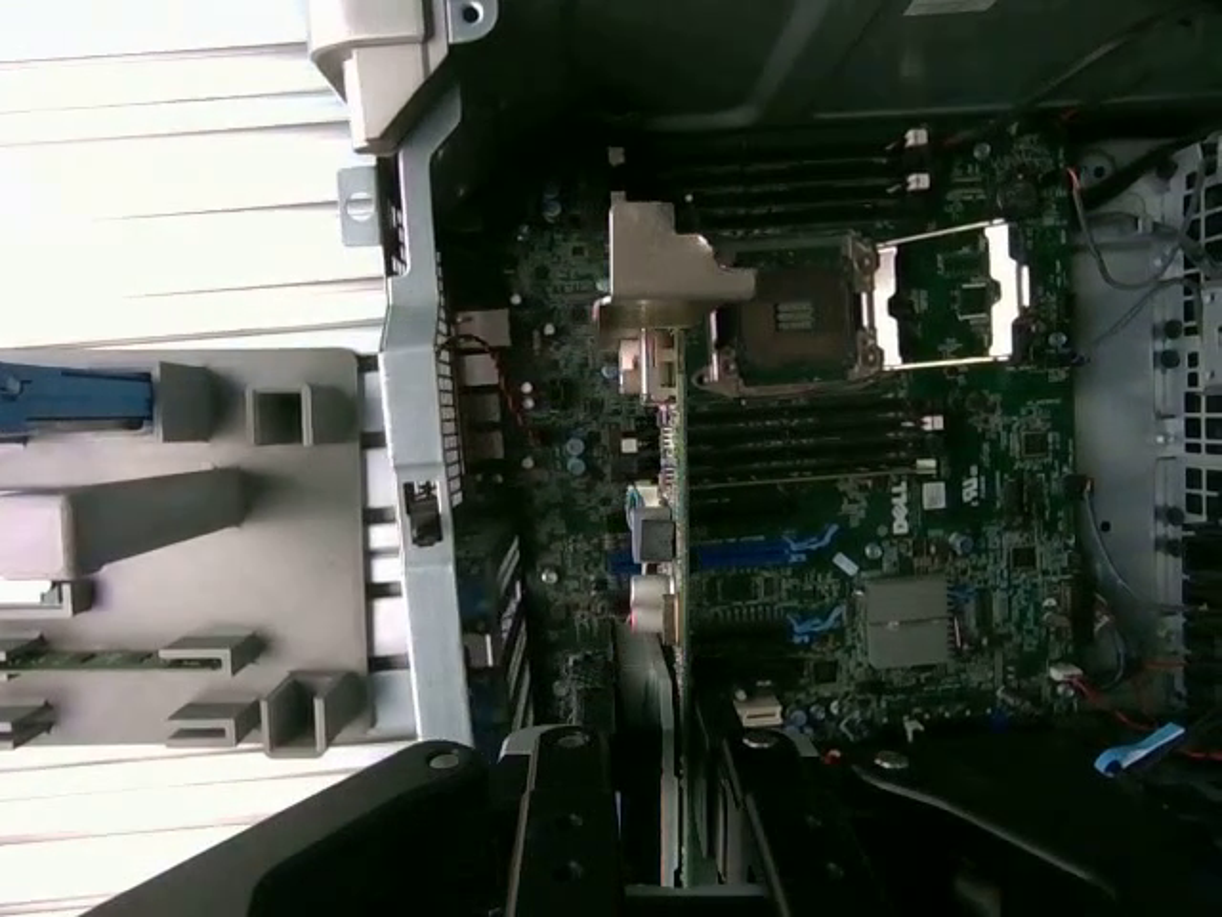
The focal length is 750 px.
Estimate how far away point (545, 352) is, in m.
0.37
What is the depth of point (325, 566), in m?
0.39
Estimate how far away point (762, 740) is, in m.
0.11
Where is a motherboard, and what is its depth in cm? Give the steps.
Position in the image: (867, 463)
Opposite edges: (506, 442), (1071, 433)
Size in pixels = sqrt((1071 - 506)^2 + (442 - 433)^2) = 565 px
True size: about 28.6 cm
Depth = focal length * true size / size in pixels = 750 * 28.6 / 565 = 38.0 cm
